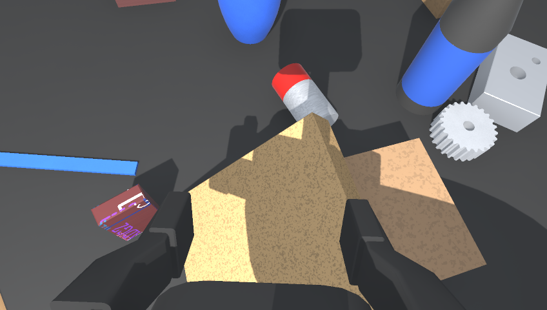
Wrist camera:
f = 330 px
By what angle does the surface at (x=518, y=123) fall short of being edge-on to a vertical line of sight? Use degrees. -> 0°
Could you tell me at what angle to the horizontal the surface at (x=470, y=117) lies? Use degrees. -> 1°
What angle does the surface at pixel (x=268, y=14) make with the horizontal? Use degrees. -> 83°
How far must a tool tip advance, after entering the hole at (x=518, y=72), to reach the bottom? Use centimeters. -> 1 cm
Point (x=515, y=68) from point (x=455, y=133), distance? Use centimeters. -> 10 cm
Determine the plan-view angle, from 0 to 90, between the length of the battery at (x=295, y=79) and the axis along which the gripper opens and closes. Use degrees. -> 58°
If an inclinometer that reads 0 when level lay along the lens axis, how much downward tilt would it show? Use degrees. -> 65°
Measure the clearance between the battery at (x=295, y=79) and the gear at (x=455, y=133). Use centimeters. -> 9 cm
